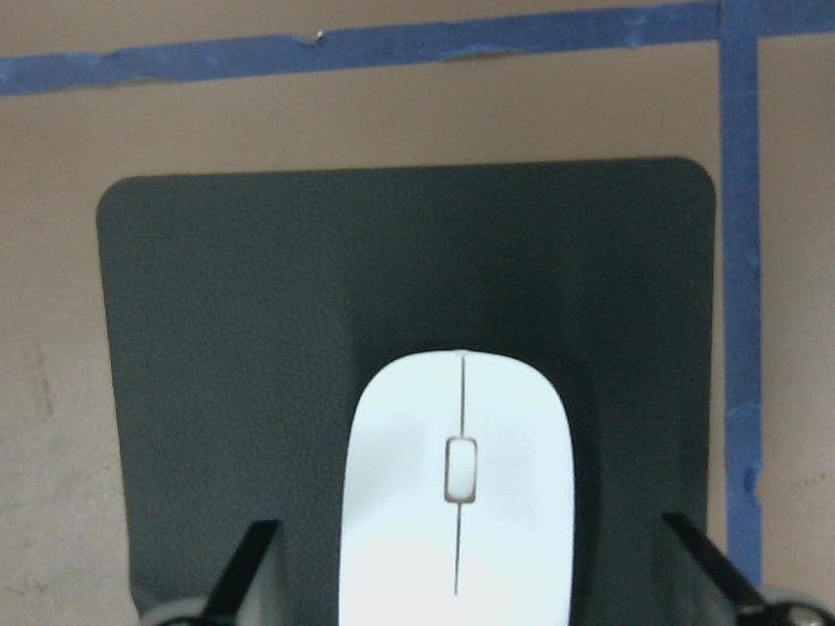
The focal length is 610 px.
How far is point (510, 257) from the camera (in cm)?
16.2
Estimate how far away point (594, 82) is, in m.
0.156
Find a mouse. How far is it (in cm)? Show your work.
Position in the image: (459, 489)
Edges: (343, 487), (573, 487)
Span in pixels = 573 - 343 = 230 px
True span ≈ 5.7 cm
Distance from the camera = focal length × true span / span in pixels = 610 × 5.7 / 230 = 15.1 cm
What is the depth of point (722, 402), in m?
0.166
